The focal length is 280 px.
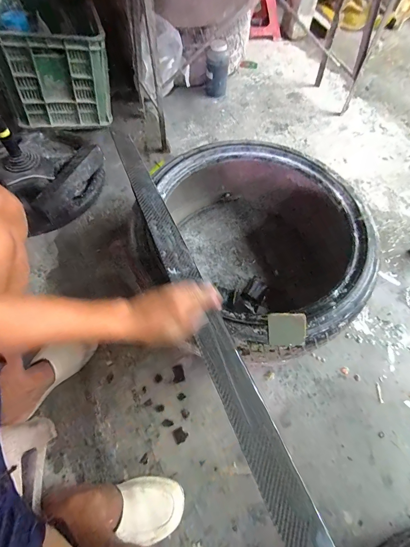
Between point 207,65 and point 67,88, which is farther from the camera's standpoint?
point 207,65

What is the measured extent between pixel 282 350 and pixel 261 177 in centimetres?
60.2

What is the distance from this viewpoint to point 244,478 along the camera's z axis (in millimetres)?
624

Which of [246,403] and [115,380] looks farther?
[115,380]

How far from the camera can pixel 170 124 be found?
3.897ft

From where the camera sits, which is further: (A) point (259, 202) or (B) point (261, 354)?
(A) point (259, 202)

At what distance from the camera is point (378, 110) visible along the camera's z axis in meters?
1.278

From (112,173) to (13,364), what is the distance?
2.630 ft

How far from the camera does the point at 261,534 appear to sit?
0.578 metres

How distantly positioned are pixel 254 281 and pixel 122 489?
0.577 m

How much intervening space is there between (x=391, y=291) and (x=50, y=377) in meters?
0.947

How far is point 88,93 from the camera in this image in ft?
3.398

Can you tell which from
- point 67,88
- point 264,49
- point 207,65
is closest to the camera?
point 67,88

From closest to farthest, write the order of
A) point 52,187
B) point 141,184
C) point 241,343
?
point 241,343 → point 141,184 → point 52,187

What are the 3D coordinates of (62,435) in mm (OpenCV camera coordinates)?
(-326, 368, 648)

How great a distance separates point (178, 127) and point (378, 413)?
1.200 meters

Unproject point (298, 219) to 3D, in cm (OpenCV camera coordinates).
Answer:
(29.4, -17.1, 89.5)

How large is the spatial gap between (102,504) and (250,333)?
0.425 meters

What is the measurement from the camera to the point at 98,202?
97.3cm

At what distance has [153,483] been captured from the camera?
0.586 meters

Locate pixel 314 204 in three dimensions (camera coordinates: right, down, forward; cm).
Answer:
(33.9, -21.4, 88.3)

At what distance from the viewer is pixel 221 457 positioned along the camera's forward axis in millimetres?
645

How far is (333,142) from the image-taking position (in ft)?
3.809
